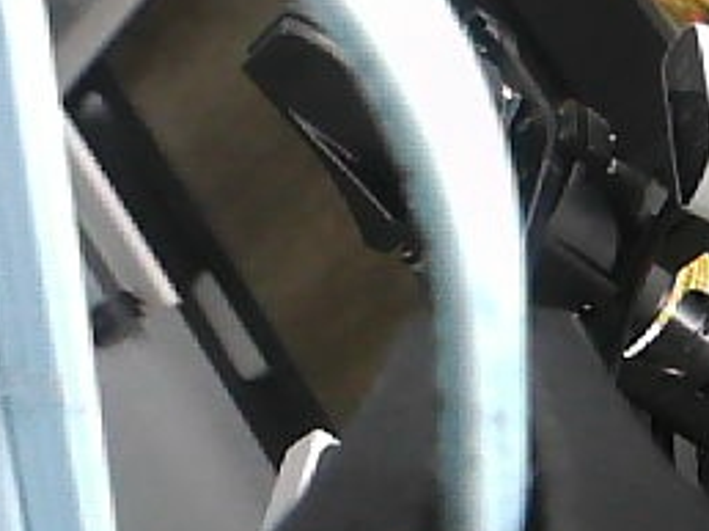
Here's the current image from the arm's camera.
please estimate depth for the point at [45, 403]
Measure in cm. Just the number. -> 28.7
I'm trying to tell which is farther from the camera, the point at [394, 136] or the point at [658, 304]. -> point at [658, 304]
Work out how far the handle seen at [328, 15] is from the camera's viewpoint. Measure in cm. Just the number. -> 9.5
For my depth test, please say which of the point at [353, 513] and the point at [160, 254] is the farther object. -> point at [160, 254]
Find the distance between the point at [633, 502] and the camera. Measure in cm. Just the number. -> 8.7
